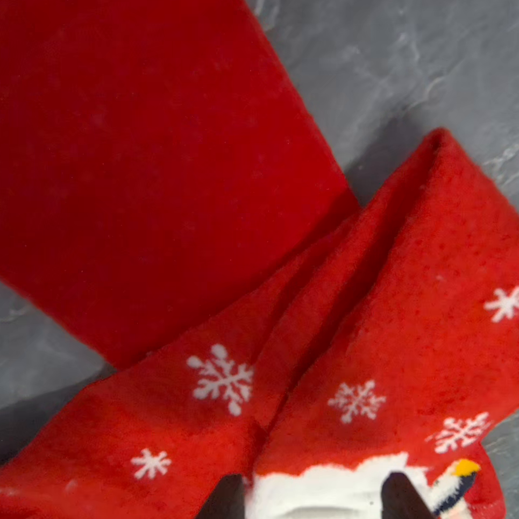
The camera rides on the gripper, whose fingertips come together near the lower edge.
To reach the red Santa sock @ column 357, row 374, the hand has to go right.
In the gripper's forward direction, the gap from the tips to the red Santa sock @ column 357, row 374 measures 14 mm.
